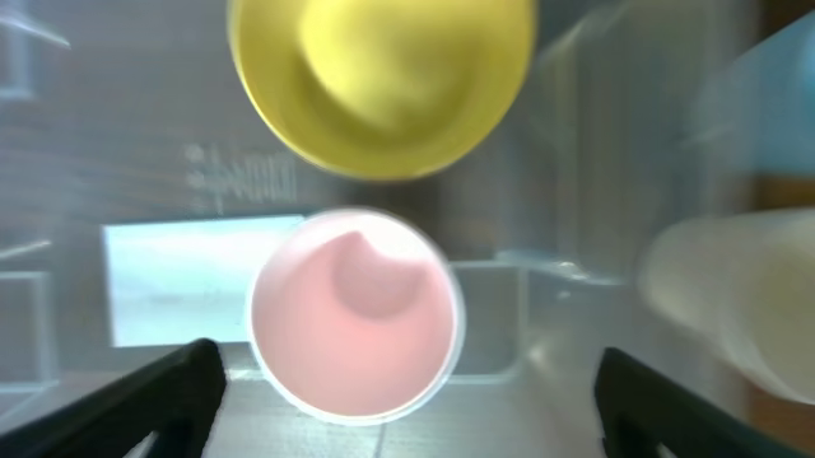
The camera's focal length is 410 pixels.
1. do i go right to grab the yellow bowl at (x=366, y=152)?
no
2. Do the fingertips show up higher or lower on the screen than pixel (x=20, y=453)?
higher
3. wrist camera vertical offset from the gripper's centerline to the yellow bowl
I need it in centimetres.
up: 2.2 cm
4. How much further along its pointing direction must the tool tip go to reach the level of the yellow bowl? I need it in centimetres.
about 12.2 cm
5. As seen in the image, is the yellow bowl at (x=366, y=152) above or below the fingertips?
above
